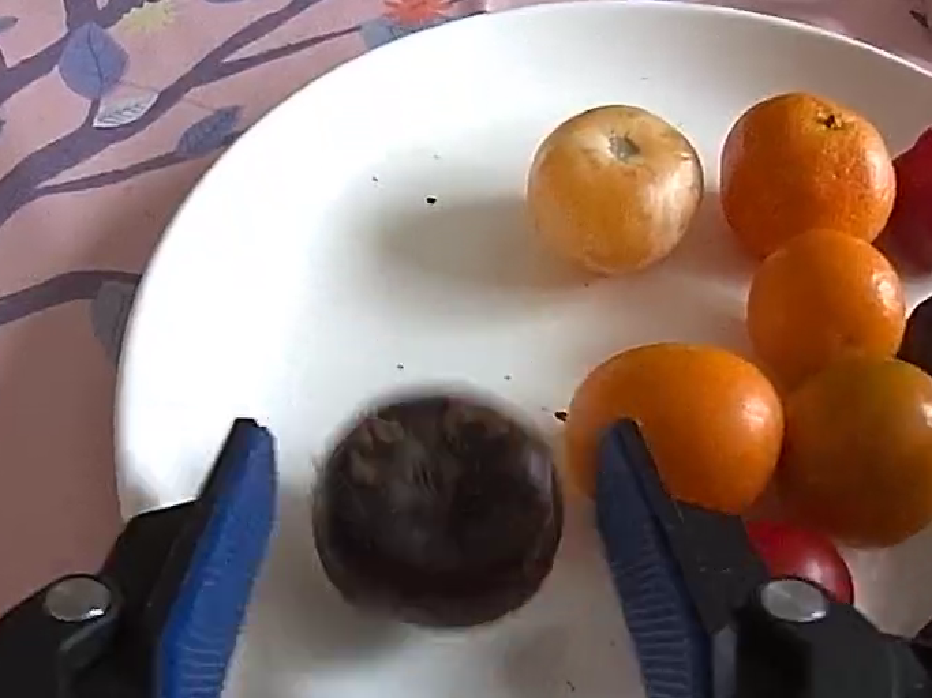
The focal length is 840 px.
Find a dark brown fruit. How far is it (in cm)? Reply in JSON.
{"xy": [438, 514], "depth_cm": 10.9}
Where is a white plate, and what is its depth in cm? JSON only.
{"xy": [309, 157], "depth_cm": 20.8}
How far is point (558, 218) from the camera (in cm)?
19.1
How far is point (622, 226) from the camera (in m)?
0.185
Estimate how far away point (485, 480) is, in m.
0.111
